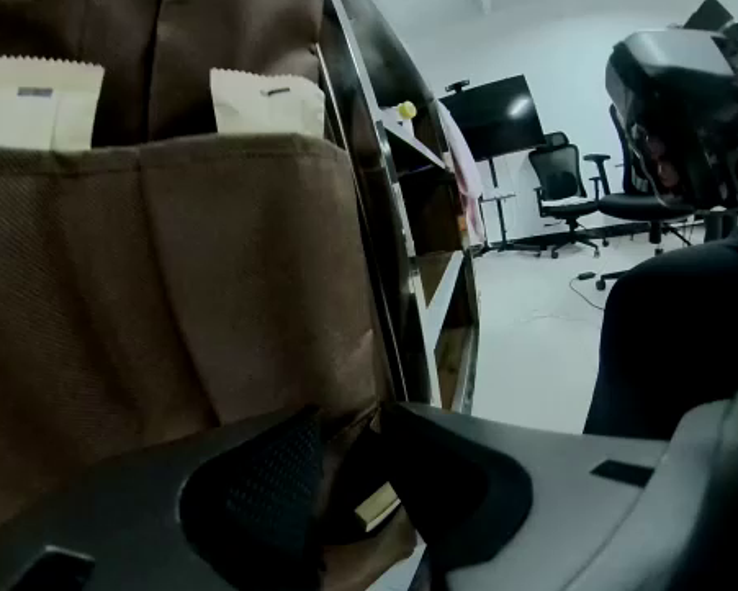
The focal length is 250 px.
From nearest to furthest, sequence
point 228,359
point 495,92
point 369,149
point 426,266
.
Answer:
point 228,359
point 369,149
point 426,266
point 495,92

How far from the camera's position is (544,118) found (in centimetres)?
195.9

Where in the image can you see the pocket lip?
[110, 162]

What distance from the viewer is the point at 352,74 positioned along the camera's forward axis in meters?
0.144

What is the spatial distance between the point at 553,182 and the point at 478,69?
156.1 cm

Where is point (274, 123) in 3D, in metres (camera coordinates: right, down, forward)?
(-0.037, -0.069, 0.082)

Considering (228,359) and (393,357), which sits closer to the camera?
(228,359)

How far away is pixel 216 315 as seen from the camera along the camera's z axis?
8.0cm

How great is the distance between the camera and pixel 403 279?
0.687ft

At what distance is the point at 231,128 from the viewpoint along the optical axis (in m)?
0.075

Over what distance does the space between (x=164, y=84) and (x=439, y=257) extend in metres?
0.829

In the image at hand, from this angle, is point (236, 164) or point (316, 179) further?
point (316, 179)

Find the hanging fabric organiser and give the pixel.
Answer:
[79,341]

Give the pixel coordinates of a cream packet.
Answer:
[30, 103]

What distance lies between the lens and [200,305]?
0.247 ft

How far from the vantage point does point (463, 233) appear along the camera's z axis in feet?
2.884

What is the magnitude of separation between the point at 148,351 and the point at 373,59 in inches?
25.63

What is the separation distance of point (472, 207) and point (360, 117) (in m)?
0.997

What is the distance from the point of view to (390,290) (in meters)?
0.216

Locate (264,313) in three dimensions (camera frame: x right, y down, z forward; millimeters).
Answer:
(-41, 7, 92)
